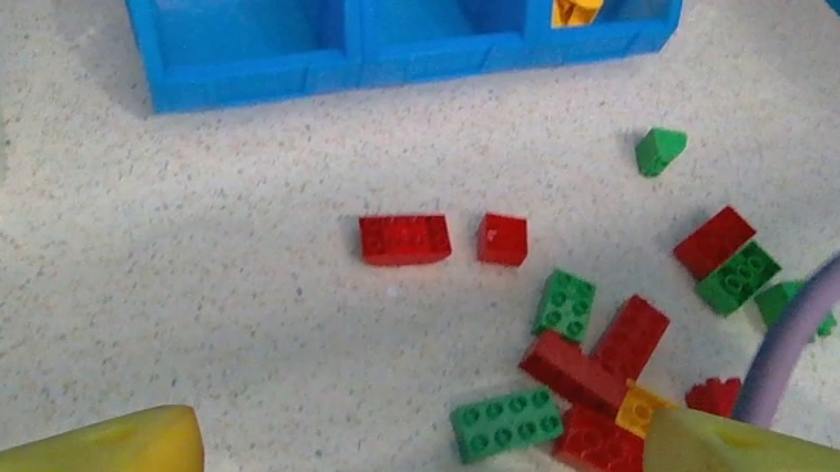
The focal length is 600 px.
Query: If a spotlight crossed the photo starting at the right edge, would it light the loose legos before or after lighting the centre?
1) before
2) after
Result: 1
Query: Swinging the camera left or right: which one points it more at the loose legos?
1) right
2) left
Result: 1
